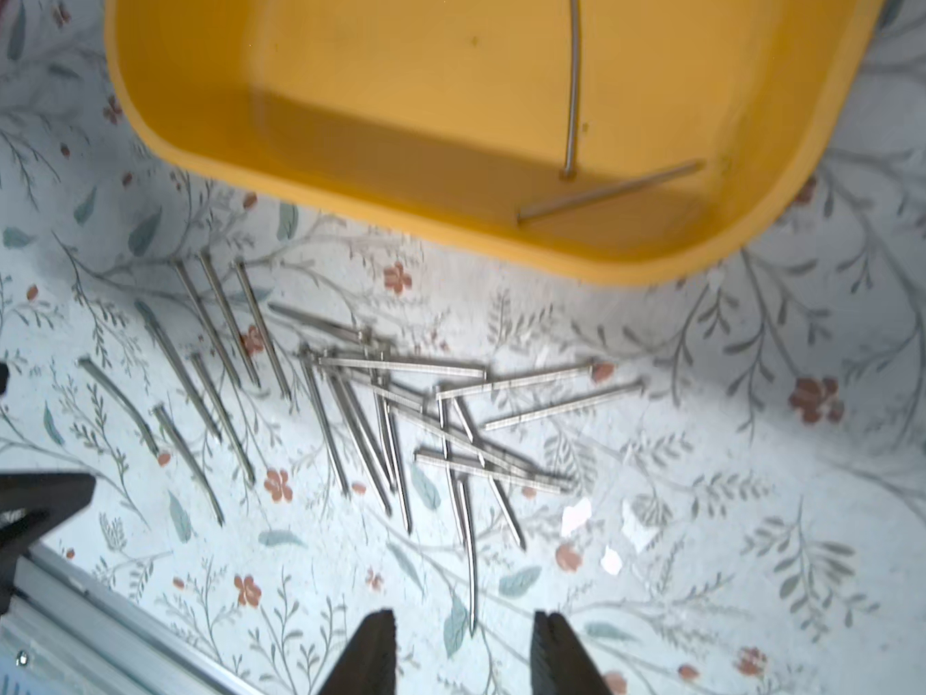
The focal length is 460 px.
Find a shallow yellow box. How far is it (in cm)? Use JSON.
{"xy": [372, 79], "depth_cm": 21.5}
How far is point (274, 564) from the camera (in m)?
0.256
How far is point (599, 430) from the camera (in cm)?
20.3
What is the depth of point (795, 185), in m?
0.121
